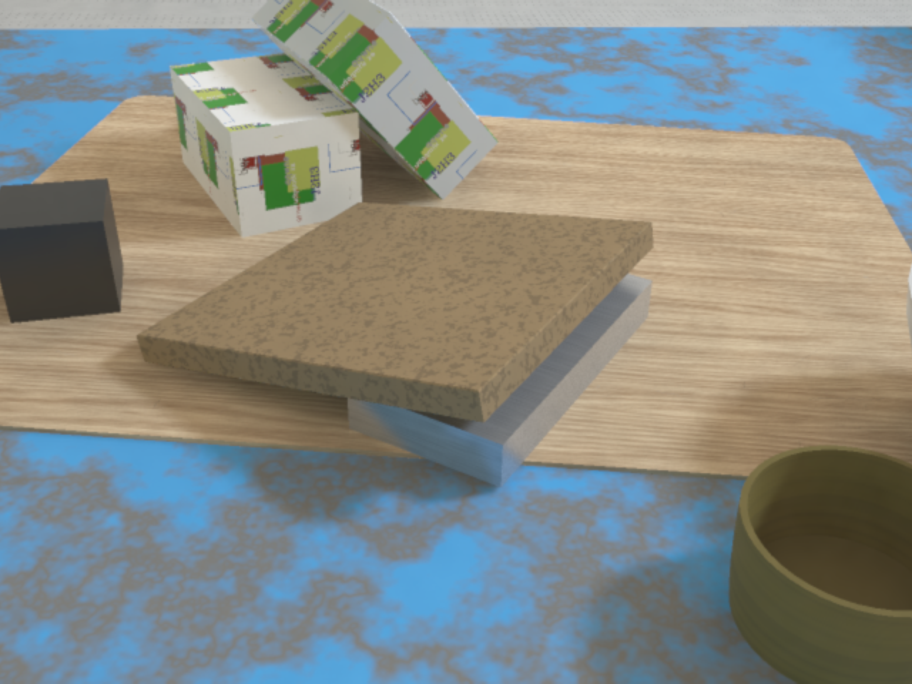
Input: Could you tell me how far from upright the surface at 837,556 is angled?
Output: About 90°
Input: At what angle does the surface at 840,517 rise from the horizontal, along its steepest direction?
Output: About 85°
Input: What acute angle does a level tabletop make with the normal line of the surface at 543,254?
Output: About 79°
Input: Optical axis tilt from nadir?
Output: About 57°
